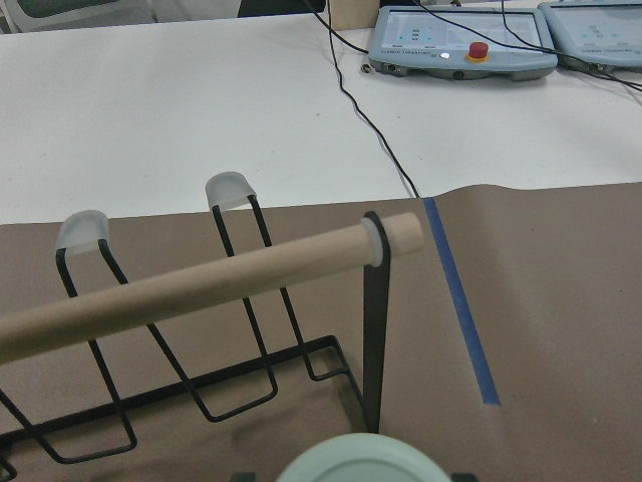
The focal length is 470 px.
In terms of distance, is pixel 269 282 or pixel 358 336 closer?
pixel 269 282

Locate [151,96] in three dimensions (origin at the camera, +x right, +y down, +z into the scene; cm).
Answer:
(-28.3, -24.5, 77.9)

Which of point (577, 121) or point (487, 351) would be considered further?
point (577, 121)

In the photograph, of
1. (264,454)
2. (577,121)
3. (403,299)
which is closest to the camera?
(264,454)

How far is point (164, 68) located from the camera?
0.848 m

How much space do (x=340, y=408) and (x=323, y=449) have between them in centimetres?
9.6

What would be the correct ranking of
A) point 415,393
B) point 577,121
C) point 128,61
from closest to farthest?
point 415,393 < point 577,121 < point 128,61

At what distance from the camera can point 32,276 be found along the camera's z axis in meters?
0.383

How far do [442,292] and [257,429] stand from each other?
0.167 m

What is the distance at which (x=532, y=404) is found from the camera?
0.295 m

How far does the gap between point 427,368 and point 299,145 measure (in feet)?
1.417

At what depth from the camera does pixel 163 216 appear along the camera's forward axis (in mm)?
426

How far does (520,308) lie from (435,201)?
0.125 metres

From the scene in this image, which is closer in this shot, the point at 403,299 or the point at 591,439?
the point at 591,439

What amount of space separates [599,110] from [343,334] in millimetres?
602

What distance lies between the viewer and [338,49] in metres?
0.867

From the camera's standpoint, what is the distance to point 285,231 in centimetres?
40.6

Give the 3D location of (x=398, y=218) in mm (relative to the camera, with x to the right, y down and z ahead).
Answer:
(26, -9, 157)

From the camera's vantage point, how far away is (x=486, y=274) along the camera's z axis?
366mm

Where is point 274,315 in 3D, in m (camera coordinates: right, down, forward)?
(-0.035, 0.053, 0.346)

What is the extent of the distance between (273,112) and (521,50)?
41.5cm

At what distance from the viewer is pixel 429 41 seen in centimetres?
80.0

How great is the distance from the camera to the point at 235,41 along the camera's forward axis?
91.1 centimetres
